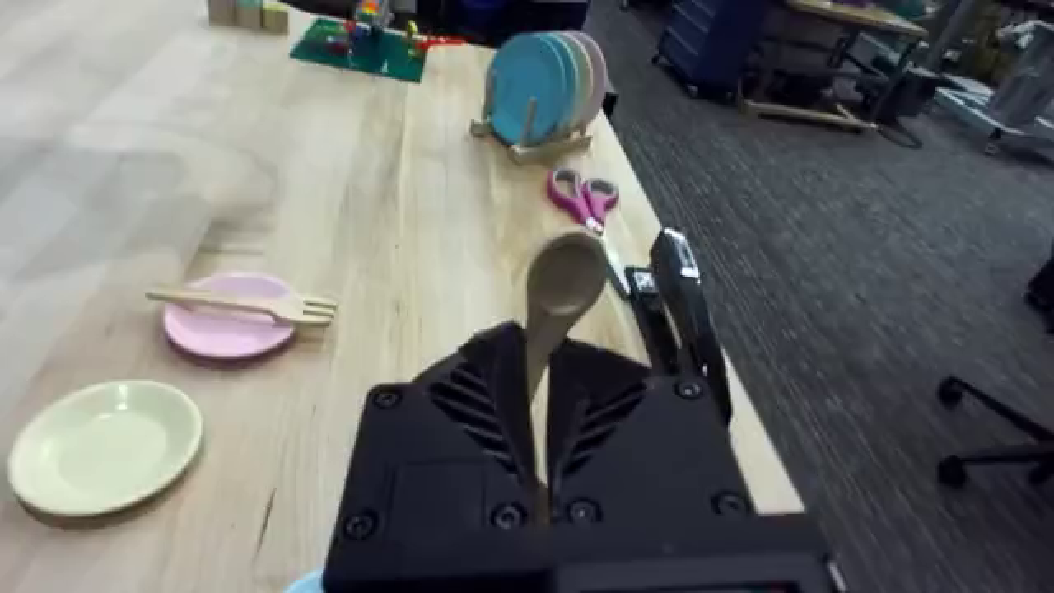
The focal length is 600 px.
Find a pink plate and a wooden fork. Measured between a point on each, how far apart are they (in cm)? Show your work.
Pink plate: at (218, 335), depth ≈ 37.4 cm
Wooden fork: at (302, 310), depth ≈ 39.0 cm
Offset across the image ≈ 4.9 cm
Depth offset = 39.0 - 37.4 = 1.6 cm
Straight-line distance = √(offset across the image² + depth offset²) = √(4.9² + 1.6²) = 5.2 cm
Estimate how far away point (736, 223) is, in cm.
251.0
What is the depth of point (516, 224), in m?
0.56
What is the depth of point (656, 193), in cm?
254.7
